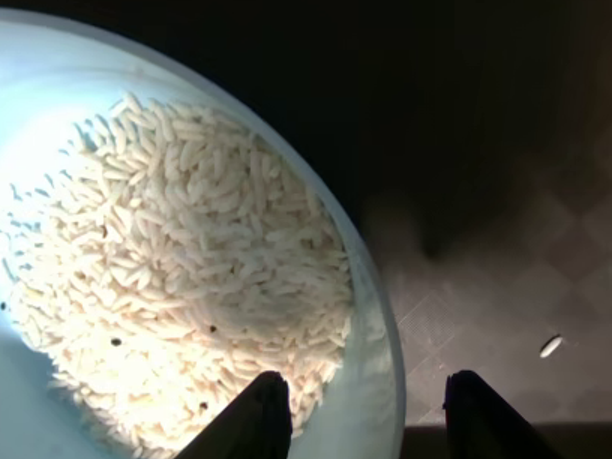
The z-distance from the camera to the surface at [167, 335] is 12.2 cm.
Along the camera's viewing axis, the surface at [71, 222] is 12.1 cm out.
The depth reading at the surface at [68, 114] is 11.3 cm.
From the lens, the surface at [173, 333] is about 12.2 cm away.
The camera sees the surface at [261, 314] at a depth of 11.7 cm.
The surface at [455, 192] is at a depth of 11.2 cm.
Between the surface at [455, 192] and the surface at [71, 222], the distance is 9.1 cm.
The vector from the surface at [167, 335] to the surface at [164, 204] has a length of 3.2 cm.
